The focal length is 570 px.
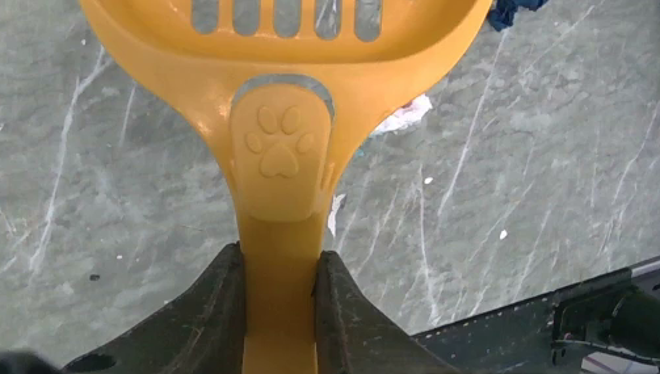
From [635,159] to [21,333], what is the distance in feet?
1.83

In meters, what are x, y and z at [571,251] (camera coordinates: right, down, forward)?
(0.235, 0.063, 0.559)

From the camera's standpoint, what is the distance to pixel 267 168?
124 millimetres

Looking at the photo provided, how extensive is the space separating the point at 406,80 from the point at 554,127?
41.8 centimetres

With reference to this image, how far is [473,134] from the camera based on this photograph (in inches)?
17.99

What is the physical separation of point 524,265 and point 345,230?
20.5 centimetres

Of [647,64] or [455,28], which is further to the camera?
[647,64]

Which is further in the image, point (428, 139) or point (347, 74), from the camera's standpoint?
point (428, 139)

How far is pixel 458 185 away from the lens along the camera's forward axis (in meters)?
0.46

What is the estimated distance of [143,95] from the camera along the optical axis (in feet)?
1.06

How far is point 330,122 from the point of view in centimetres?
12.5

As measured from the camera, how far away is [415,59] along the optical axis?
125 mm

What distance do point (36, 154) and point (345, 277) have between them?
0.25m

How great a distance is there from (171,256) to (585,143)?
0.39 m

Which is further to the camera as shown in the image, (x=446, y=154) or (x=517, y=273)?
(x=517, y=273)

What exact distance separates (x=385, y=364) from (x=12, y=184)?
286 mm

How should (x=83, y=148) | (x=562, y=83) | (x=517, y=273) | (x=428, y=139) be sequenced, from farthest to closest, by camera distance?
(x=517, y=273), (x=562, y=83), (x=428, y=139), (x=83, y=148)

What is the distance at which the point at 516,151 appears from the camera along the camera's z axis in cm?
48.5

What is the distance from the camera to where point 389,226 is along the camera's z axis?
1.431 feet

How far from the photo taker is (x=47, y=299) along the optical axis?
322mm

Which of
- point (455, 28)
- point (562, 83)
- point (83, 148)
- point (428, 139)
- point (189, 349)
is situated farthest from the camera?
point (562, 83)

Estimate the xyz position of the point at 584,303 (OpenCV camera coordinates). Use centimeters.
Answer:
(25.6, 11.8, 57.6)

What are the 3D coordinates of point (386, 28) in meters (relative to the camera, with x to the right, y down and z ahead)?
(0.013, -0.037, 0.133)
